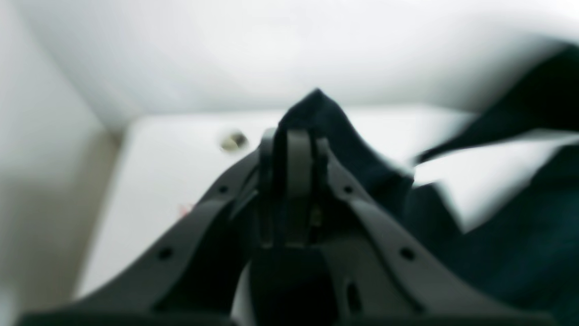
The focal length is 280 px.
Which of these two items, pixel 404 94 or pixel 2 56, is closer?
pixel 2 56

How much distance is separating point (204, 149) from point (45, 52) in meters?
0.342

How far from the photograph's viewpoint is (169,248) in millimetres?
64

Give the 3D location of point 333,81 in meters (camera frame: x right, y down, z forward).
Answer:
(0.097, -0.178, 0.605)

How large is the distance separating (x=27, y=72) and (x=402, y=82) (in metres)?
0.731

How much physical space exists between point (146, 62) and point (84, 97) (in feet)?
0.587

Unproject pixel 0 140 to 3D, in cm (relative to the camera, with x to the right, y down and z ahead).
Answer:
(-47.4, -3.7, 44.7)

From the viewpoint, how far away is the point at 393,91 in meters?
0.621

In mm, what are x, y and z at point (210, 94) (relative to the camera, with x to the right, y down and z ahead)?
(-175, -152, 614)

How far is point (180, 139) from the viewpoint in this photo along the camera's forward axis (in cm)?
60.9

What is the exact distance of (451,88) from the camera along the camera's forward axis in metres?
0.625

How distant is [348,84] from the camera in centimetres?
60.8

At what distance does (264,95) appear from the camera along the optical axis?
2.036ft

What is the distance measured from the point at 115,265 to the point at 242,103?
1.304 feet

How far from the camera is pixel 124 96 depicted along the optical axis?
0.608 m

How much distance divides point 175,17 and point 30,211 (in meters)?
0.435

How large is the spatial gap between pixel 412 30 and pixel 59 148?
2.407 feet

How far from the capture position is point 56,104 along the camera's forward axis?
0.550 m

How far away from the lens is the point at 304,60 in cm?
56.6
